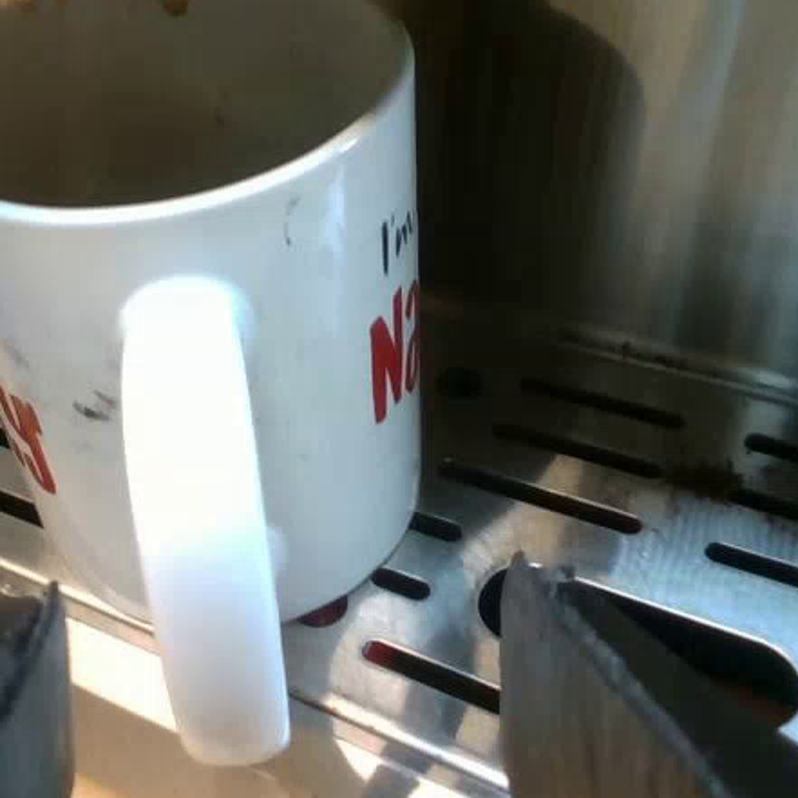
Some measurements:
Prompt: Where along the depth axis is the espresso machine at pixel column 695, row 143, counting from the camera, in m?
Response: roughly 0.221m

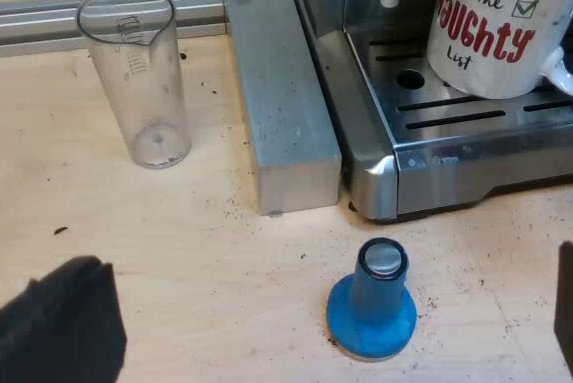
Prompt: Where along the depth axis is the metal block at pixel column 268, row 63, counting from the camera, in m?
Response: roughly 0.401m

